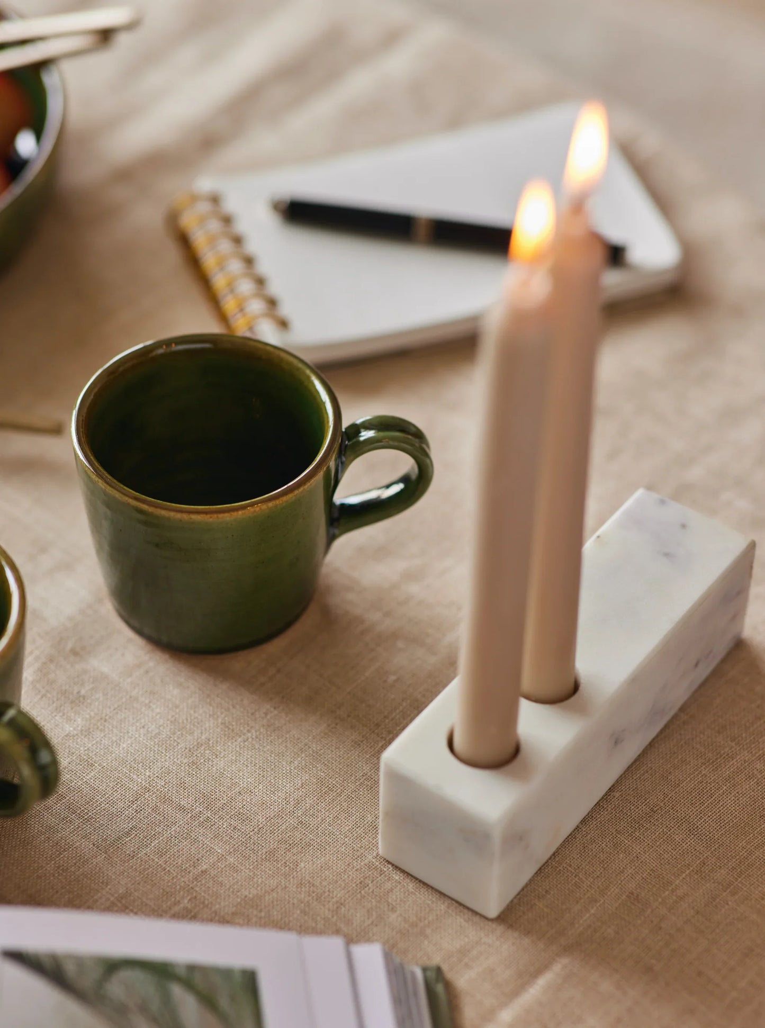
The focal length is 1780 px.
* **the white marble block vs the spiral notebook farther:** the spiral notebook
* **nearer the camera, the mug rim at (214, 344) or the black pen:** the mug rim
* **the green ceramic cup at (223, 485) range from camera:** 61 centimeters
* **nearer of the surface at (401, 248) and the surface at (568, 516):** the surface at (568, 516)
* **estimated 3D distance, the mug rim at (214, 344) to the white marble block at (580, 736):** 18 centimeters
* **depth to the surface at (274, 234):** 74 centimeters
* **the surface at (659, 638) distance from viewpoint:** 53 centimeters
* **distance between the black pen at (407, 227) and the green ceramic cup at (223, 485):** 18 centimeters
